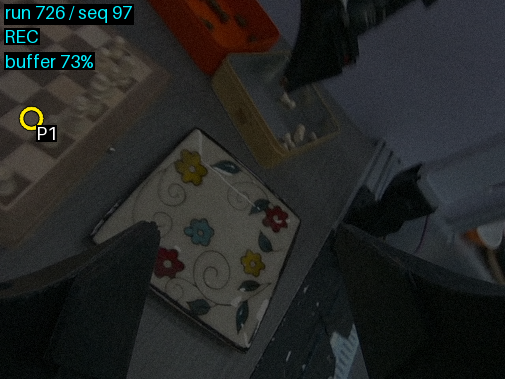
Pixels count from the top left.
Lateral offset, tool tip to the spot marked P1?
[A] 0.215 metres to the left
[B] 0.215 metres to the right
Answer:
[A] 0.215 metres to the left
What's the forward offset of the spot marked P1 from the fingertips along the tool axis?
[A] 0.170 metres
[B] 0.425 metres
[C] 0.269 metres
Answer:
[A] 0.170 metres
